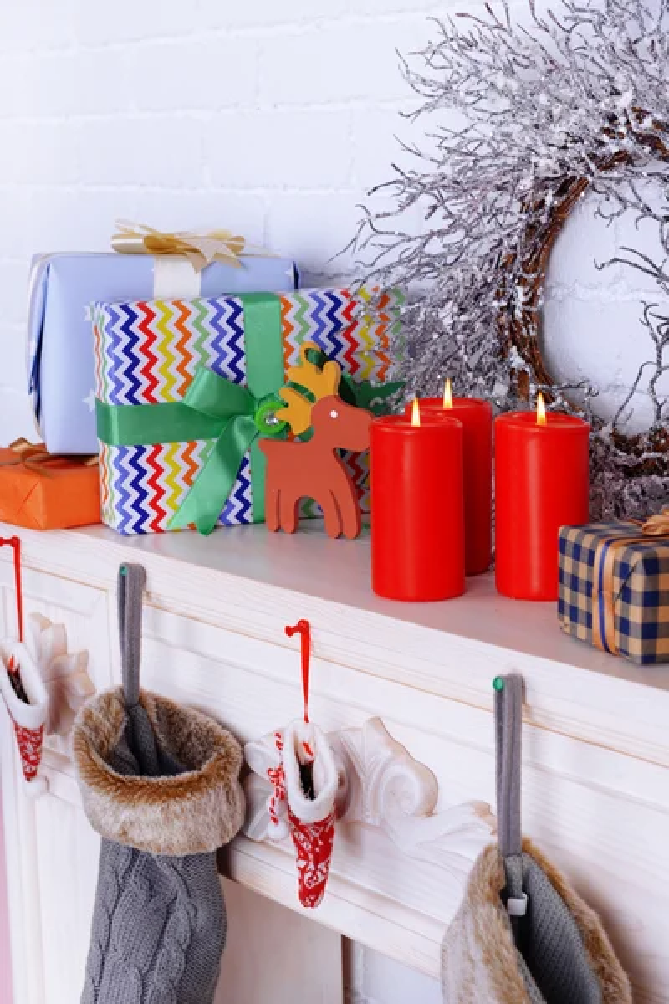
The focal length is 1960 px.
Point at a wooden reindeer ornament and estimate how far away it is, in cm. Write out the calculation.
Pixel: (316, 450)
Opposite edges: (316, 345), (328, 534)
Apparent size = √((328 - 316)² + (534 - 345)²) = 189 px
Real size ≈ 15.4 cm
Distance = focal length · real size / apparent size = 1960 · 15.4 / 189 = 159.7 cm
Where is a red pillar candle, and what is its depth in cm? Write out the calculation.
Pixel: (537, 496)
Opposite edges: (524, 598), (542, 402)
Apparent size = √((542 - 524)² + (598 - 402)²) = 197 px
Real size ≈ 14.2 cm
Distance = focal length · real size / apparent size = 1960 · 14.2 / 197 = 141.3 cm
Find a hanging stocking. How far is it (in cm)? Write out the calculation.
Pixel: (301, 788)
Opposite edges: (288, 628), (311, 906)
Apparent size = √((311 - 288)² + (906 - 628)²) = 279 px
Real size ≈ 21.0 cm
Distance = focal length · real size / apparent size = 1960 · 21.0 / 279 = 147.5 cm
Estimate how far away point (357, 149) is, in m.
1.771
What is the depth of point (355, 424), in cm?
155.7
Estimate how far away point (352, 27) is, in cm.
175.3
